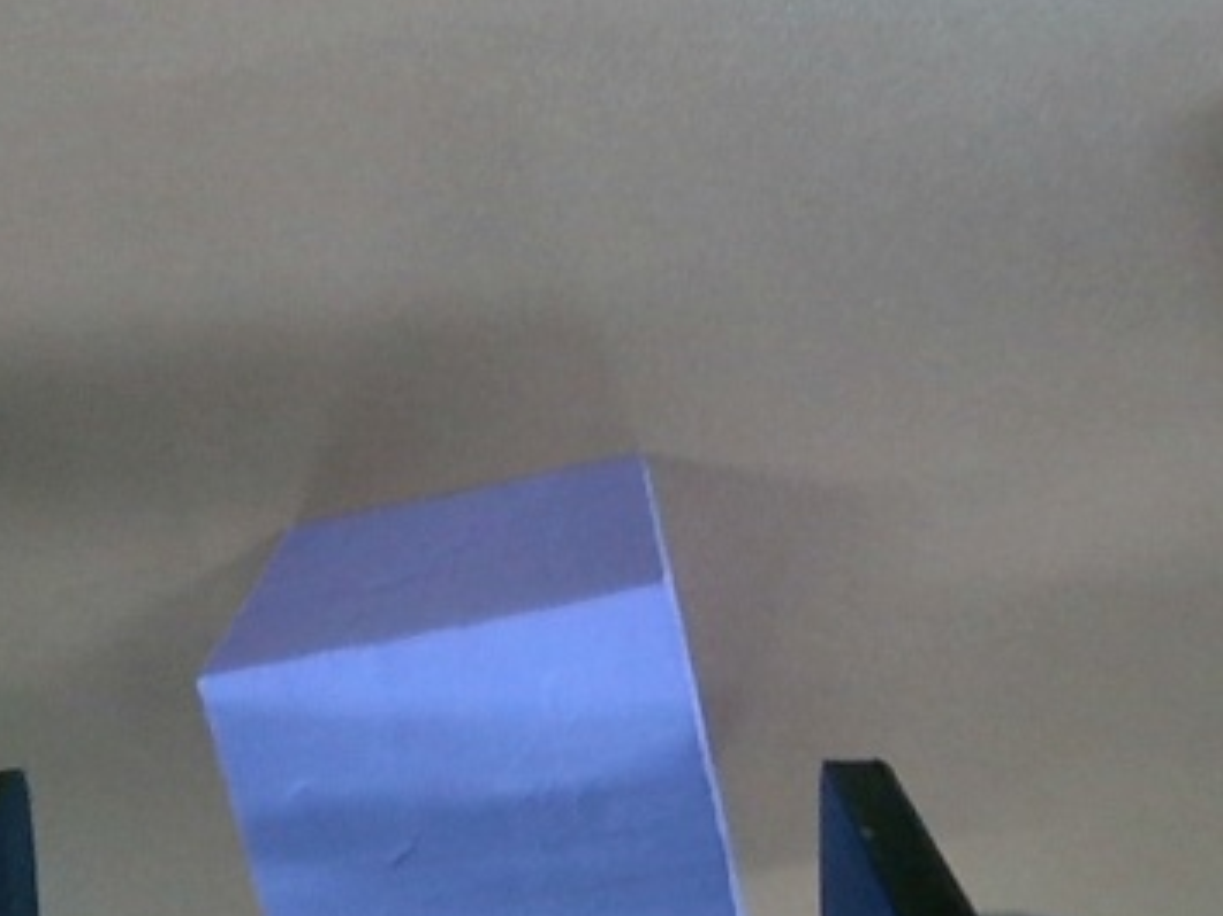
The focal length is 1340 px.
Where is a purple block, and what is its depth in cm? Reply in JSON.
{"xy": [450, 696], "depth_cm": 16.2}
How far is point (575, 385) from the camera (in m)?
0.215
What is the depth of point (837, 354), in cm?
21.2
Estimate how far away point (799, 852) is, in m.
0.226
